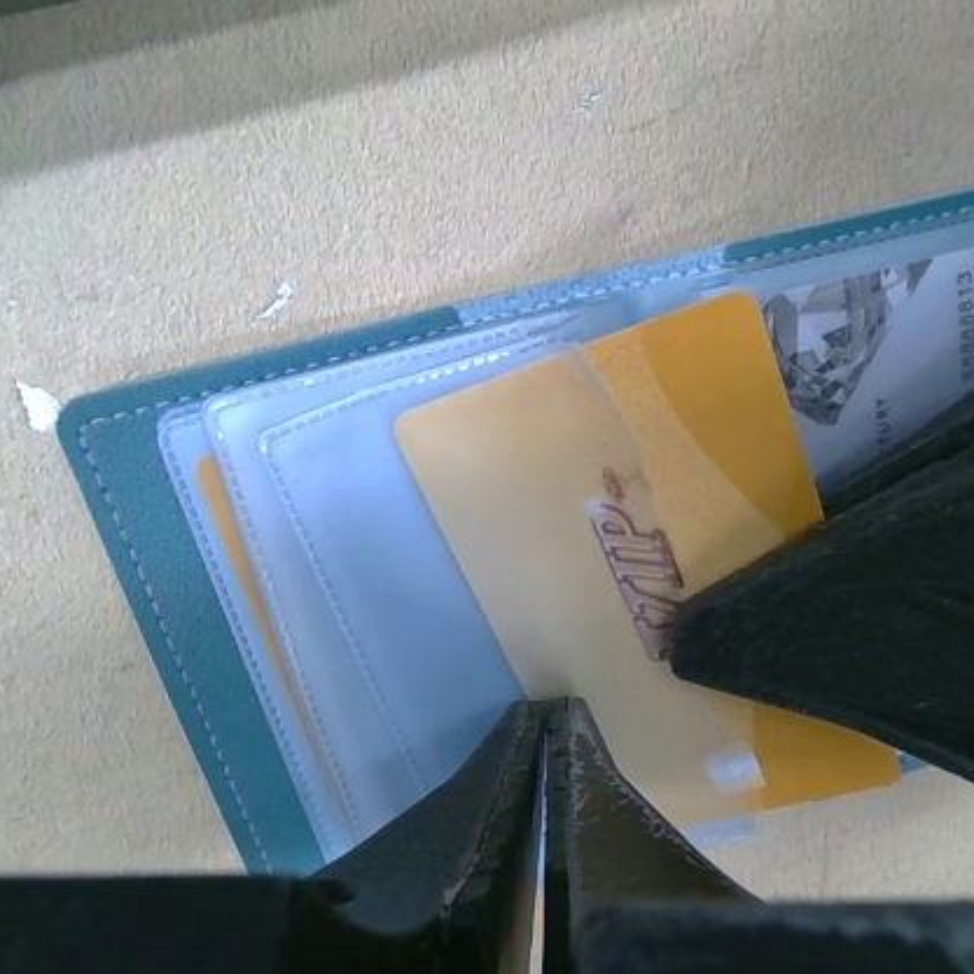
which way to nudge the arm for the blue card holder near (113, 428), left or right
Left.
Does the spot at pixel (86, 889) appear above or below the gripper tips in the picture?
Below.
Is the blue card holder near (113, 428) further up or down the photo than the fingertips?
Up.
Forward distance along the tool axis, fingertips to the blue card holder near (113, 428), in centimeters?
2.1 cm.
